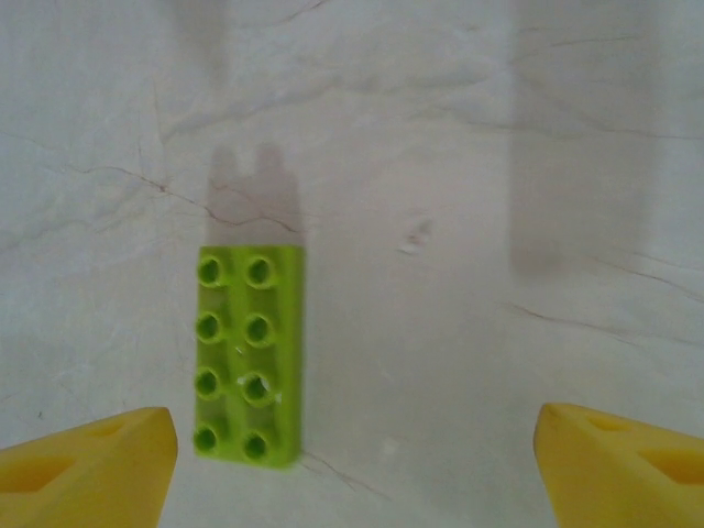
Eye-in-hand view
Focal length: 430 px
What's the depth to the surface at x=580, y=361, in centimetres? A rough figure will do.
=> 11 cm
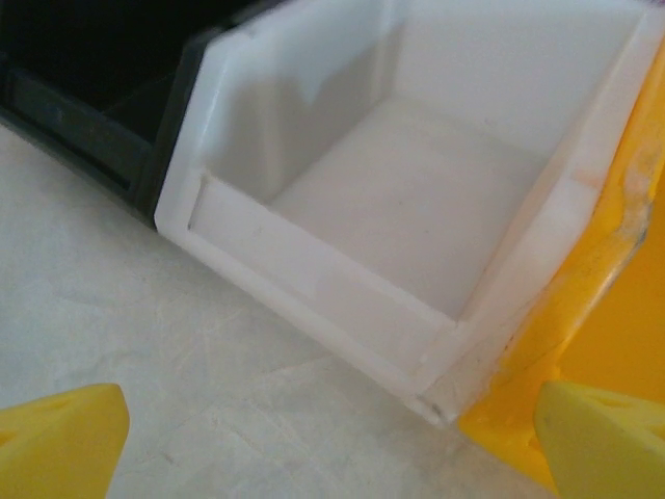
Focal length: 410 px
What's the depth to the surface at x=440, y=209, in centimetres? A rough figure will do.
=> 20 cm
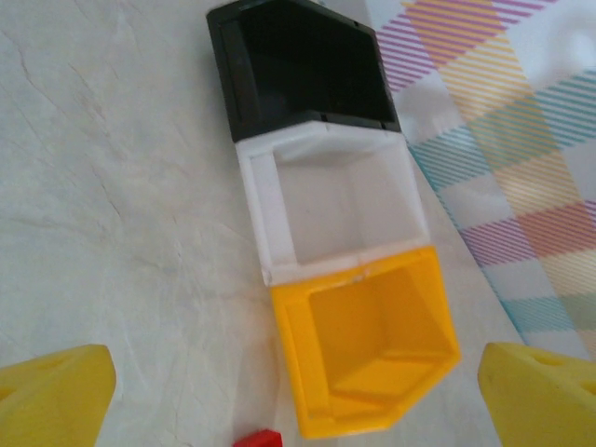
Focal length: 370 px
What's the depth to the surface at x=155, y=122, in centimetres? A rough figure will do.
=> 29 cm
